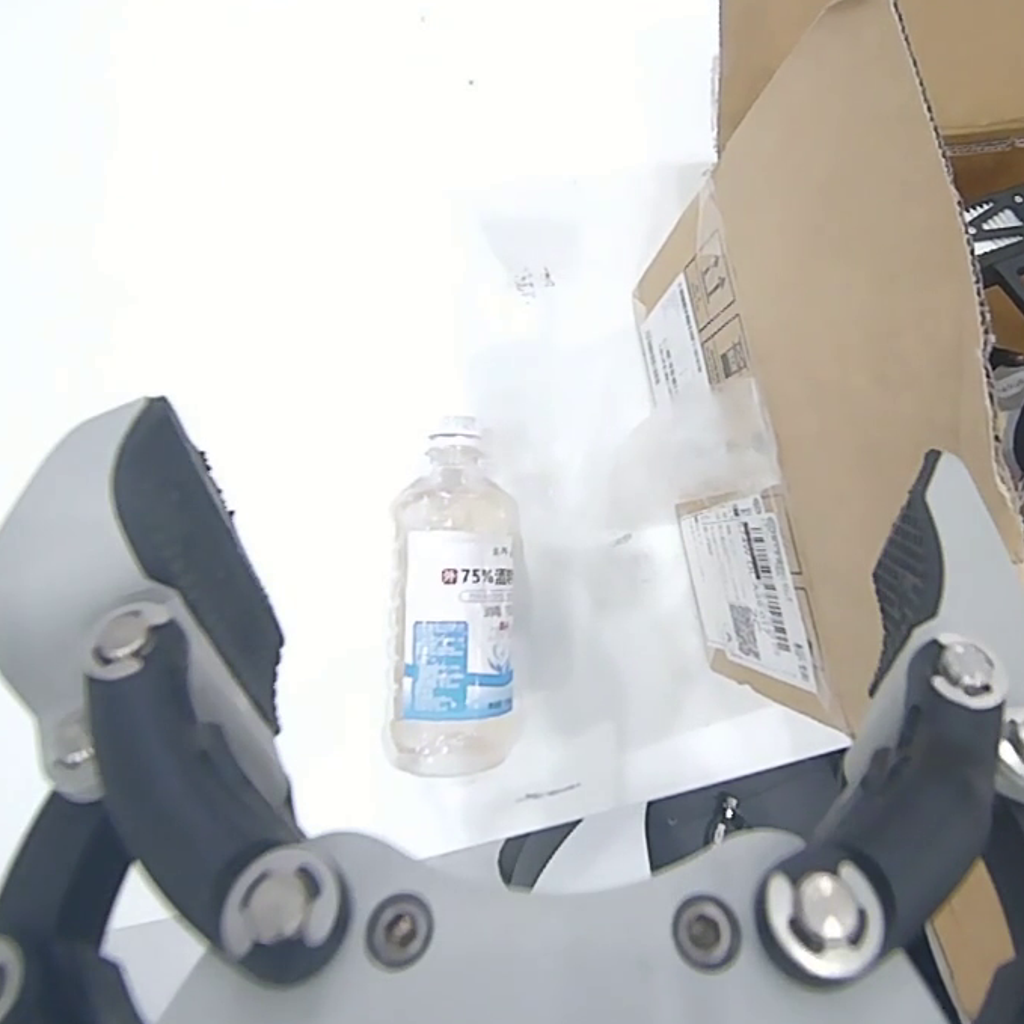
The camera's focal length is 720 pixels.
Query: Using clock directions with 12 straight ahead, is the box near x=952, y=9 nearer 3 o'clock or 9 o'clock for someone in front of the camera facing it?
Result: 9 o'clock
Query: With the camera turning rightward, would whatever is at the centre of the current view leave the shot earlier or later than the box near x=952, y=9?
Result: earlier
